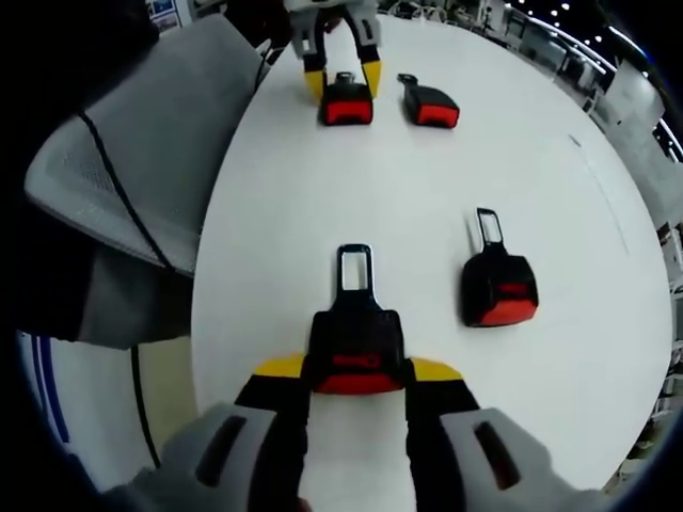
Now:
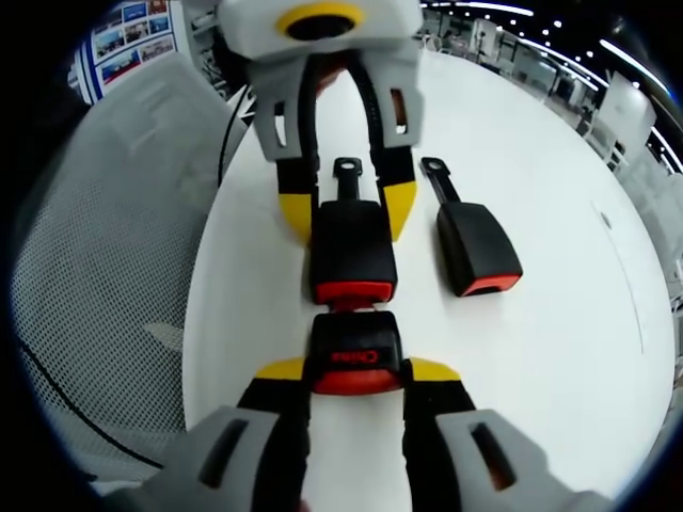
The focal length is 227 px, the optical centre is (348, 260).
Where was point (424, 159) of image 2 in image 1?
[400, 74]
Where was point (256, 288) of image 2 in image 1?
[286, 124]
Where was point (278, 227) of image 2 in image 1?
[300, 101]
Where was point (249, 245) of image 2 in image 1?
[280, 109]
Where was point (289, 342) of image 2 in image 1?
[306, 141]
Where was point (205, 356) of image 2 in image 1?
[243, 160]
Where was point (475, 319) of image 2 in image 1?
[431, 138]
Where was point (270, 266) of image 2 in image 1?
[295, 114]
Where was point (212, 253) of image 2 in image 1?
[254, 116]
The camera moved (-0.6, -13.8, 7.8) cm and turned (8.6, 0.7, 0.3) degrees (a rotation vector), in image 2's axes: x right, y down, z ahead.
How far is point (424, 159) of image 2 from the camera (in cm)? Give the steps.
Match in image 1: (400, 74)
Lens distortion: too large to triangulate
Depth by eye: about 21.3 cm
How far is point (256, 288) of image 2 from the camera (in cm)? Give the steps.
Match in image 1: (286, 124)
Lens distortion: too large to triangulate
Depth by eye: about 15.3 cm
